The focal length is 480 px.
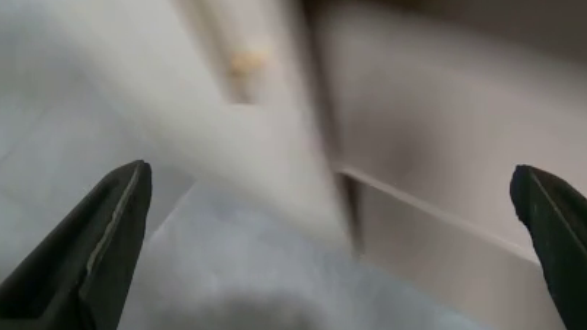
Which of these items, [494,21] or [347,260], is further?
[347,260]

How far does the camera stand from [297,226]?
2.466 feet

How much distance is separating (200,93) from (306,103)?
5.62 inches

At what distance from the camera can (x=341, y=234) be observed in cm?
65.5

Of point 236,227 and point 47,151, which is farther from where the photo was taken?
point 236,227

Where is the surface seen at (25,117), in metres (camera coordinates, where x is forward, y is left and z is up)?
(0.670, 0.374, 0.067)

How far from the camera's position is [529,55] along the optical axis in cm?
52.9

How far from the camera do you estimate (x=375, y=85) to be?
22.16 inches

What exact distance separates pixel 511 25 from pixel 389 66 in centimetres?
14.6

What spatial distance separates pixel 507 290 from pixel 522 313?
36mm

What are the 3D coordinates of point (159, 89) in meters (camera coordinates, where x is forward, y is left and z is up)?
(0.578, 0.160, 0.090)

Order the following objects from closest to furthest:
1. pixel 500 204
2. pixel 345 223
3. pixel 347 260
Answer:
pixel 500 204, pixel 345 223, pixel 347 260

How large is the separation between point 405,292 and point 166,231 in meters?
0.504

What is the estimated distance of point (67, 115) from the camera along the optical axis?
0.722 m

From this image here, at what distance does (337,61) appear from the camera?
1.939 ft

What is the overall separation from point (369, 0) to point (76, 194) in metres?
0.558

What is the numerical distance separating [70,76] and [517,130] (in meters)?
0.599

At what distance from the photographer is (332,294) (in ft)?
2.807

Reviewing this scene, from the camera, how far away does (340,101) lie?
0.563 metres

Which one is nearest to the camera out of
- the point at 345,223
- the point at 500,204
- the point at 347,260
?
the point at 500,204

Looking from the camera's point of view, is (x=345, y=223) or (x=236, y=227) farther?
(x=236, y=227)

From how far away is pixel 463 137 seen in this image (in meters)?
0.502

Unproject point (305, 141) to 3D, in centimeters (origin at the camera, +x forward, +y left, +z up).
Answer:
(46.0, -1.1, 2.2)
